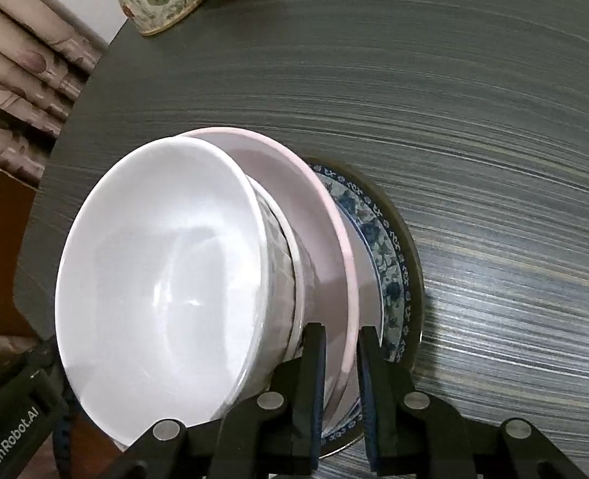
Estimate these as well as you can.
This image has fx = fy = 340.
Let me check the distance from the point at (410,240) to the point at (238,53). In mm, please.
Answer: 243 millimeters
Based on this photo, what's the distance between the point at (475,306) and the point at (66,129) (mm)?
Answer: 509 millimeters
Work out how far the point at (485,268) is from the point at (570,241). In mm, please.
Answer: 63 millimeters
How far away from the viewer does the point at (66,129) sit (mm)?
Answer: 375 millimeters
